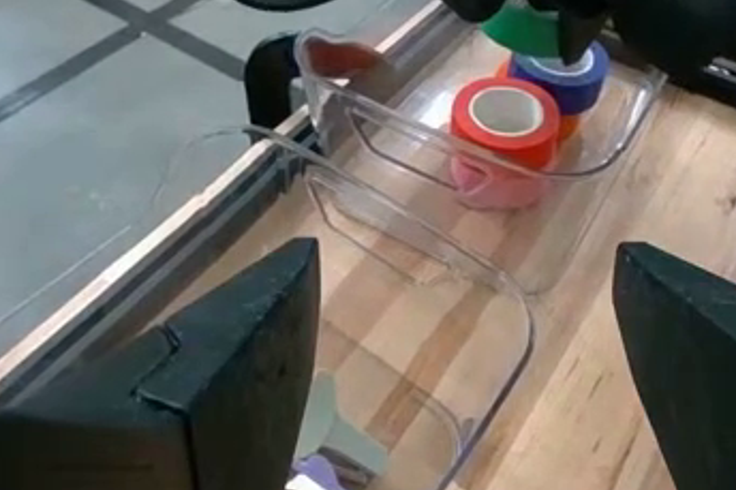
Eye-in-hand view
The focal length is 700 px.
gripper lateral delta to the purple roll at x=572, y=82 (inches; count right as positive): +3.5
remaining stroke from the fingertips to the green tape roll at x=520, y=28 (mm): 277
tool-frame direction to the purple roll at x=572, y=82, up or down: down
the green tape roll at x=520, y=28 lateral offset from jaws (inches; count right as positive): +1.9
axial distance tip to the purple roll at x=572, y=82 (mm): 317
